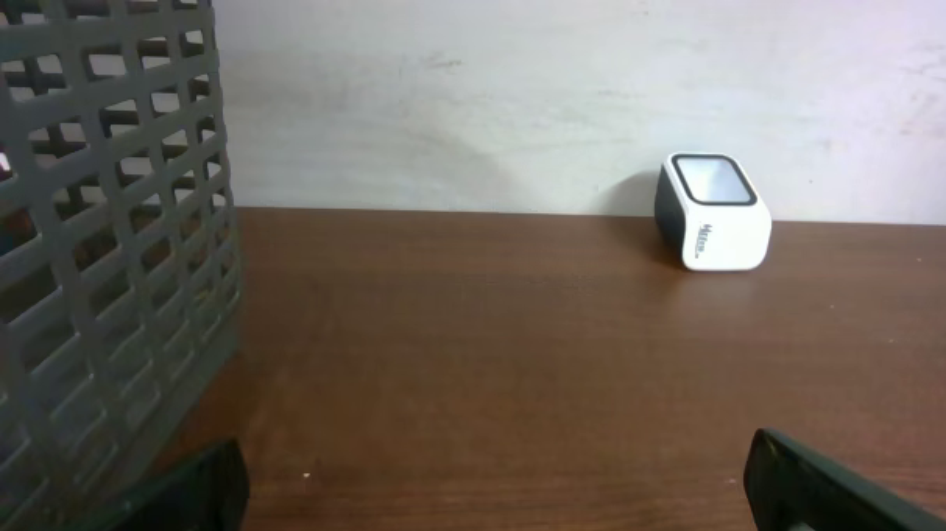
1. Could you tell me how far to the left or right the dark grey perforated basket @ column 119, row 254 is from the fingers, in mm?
left 174
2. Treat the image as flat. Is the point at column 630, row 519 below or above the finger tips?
below
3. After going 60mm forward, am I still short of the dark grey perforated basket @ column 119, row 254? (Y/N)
Y
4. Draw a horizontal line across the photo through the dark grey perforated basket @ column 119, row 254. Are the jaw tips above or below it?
below
